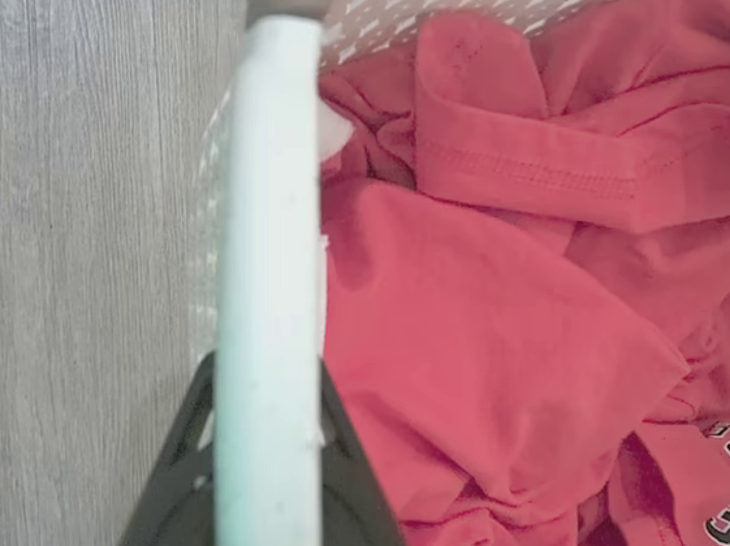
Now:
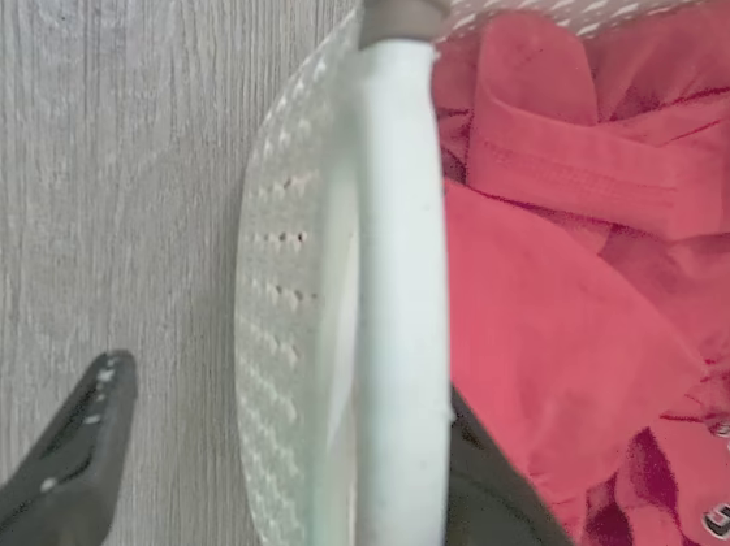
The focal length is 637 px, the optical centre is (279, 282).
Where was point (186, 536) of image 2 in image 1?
[98, 300]
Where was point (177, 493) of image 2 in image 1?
[91, 275]
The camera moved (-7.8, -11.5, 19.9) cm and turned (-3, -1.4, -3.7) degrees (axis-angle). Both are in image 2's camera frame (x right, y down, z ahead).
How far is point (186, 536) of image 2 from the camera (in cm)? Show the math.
In image 1: (98, 300)
Lens distortion: small
Corrected for the turn = (98, 300) rotated by (3, 1.4, 3.7) degrees = (115, 256)
Parallax in y = 256 - 536 = -280 px
Pixels from centre = 256 - 282 = -26 px
Depth = (focal length × move down - pixels from centre × move ahead) / parallax = (637 × (-11.5) - (-26) × 19.9) / (-280) = (-7325.5 - (-517.4)) / (-280) = -6808.1 / (-280) = 24.3 cm
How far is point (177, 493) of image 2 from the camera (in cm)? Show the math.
In image 1: (91, 275)
Lens distortion: small
Corrected for the turn = (91, 275) rotated by (3, 1.4, 3.7) degrees = (109, 230)
Parallax in y = 230 - 493 = -263 px
Pixels from centre = 230 - 282 = -52 px
Depth = (focal length × move down - pixels from centre × move ahead) / parallax = (637 × (-11.5) - (-52) × 19.9) / (-263) = (-7325.5 - (-1034.8)) / (-263) = -6290.7 / (-263) = 23.9 cm
